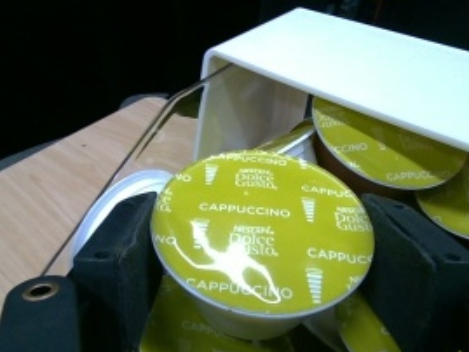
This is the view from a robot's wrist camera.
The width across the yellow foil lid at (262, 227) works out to 1.8 inches.
